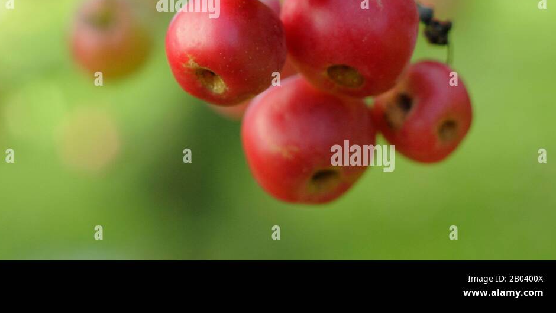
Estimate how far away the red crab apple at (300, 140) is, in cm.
33.2
